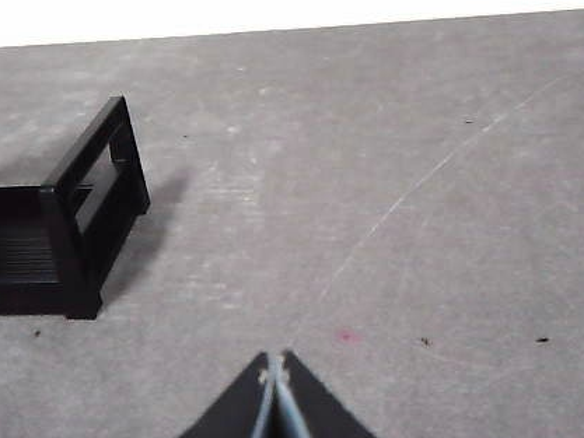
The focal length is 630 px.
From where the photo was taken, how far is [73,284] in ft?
1.052

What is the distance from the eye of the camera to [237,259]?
36.8cm

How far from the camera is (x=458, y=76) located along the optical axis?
0.581 m

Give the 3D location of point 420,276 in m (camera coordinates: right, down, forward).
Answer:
(0.069, 0.031, 0.341)

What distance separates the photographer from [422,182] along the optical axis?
425mm

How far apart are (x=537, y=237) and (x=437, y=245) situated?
0.055 m

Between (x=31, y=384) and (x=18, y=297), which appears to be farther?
(x=18, y=297)

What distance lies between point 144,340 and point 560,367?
0.195m

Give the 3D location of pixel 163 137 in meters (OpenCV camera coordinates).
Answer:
(-0.107, -0.067, 0.524)

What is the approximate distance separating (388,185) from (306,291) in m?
0.123

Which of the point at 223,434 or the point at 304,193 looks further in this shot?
the point at 304,193

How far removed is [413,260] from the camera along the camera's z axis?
35.2 cm

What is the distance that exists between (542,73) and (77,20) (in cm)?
53.5

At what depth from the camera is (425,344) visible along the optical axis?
0.297 m

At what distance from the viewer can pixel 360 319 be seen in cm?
31.5

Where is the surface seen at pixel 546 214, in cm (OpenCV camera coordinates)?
(15.1, -0.2, 37.9)

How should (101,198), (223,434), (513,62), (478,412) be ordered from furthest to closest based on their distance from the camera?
(513,62) → (101,198) → (478,412) → (223,434)

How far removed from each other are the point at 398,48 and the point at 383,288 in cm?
39.6

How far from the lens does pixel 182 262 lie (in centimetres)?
37.0

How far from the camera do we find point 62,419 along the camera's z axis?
10.81 inches

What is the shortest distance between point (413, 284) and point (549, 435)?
0.350ft

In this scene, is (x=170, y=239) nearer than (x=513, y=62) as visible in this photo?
Yes

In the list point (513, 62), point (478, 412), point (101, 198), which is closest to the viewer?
point (478, 412)
